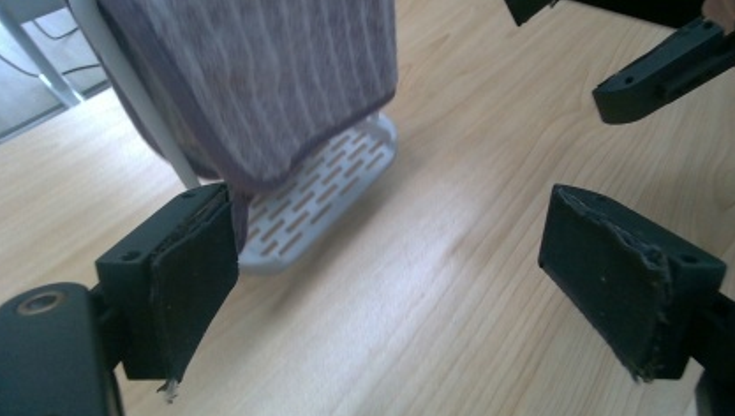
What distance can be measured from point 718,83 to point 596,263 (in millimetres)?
415

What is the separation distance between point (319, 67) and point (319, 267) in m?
0.125

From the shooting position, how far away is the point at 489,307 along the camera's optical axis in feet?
0.771

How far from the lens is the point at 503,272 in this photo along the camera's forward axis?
0.249m

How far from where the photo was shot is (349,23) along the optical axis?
0.203 meters

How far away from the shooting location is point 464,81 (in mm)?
369

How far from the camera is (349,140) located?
0.324 meters

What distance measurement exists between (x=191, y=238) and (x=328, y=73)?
150 mm

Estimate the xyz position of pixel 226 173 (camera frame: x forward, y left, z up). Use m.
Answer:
(0.176, 0.065, 0.016)

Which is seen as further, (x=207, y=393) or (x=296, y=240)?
(x=296, y=240)

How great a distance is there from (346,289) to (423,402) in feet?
0.259

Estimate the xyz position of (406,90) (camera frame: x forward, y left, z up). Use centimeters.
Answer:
(36.4, -3.7, 11.1)

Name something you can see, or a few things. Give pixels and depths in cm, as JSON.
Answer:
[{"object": "towel", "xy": [258, 78], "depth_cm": 17.4}]

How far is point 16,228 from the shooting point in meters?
0.280

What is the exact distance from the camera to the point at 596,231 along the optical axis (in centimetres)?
8.1

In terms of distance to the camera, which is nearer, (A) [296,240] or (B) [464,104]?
(A) [296,240]

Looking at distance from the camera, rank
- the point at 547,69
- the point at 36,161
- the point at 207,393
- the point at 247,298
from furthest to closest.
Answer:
1. the point at 547,69
2. the point at 36,161
3. the point at 247,298
4. the point at 207,393

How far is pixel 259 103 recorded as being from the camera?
0.179 m
